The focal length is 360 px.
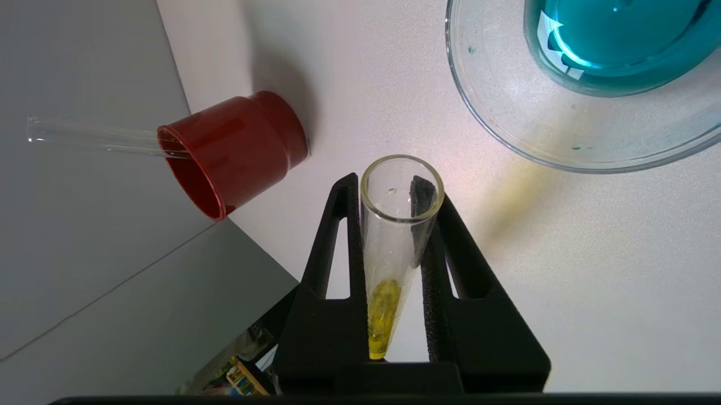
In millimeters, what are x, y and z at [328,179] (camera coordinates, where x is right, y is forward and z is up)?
(-25, 320, 18)

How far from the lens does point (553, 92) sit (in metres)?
0.147

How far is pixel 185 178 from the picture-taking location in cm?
30.9

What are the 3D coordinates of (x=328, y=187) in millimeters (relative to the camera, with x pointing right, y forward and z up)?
(-25, 325, 11)

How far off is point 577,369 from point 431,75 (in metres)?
0.207

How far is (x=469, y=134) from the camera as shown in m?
0.196

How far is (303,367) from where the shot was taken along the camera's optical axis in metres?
0.068

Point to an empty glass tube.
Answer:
[84,134]

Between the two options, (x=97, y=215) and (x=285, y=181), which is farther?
(x=97, y=215)

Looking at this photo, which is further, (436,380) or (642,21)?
(642,21)

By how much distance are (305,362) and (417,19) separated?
6.70 inches

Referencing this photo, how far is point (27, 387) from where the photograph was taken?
48.7 centimetres

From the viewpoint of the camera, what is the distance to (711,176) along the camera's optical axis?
13.3cm

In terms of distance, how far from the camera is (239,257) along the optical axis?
2.353 ft

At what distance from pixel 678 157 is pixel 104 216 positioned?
528 mm

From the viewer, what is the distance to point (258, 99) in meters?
0.291

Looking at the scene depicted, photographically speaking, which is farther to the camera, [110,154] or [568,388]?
[110,154]

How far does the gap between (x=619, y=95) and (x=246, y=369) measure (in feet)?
7.804
